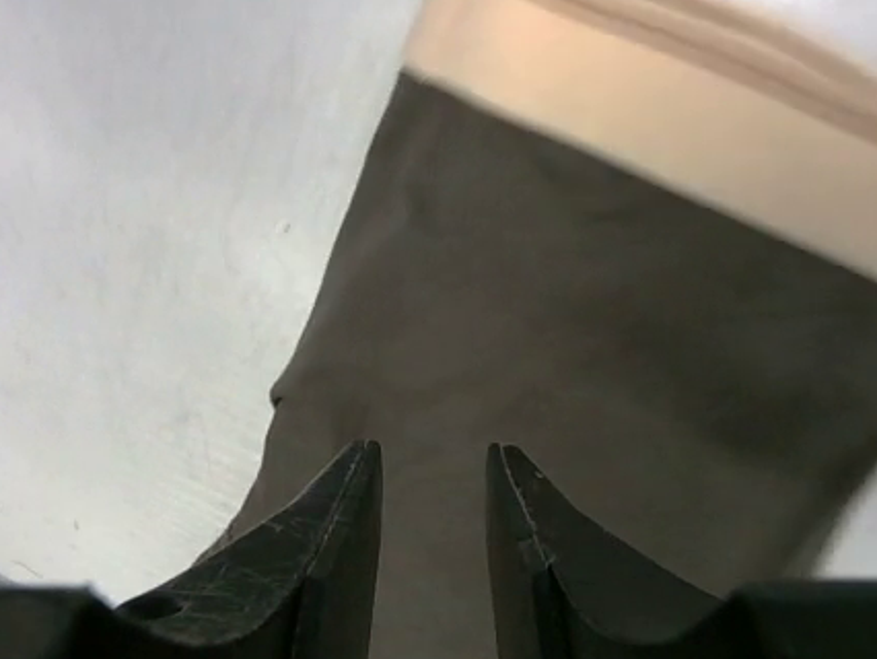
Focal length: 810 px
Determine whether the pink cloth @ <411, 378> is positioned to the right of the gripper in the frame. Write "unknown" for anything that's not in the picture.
unknown
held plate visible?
No
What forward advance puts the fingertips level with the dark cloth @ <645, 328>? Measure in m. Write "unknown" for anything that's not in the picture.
Approx. 0.059m
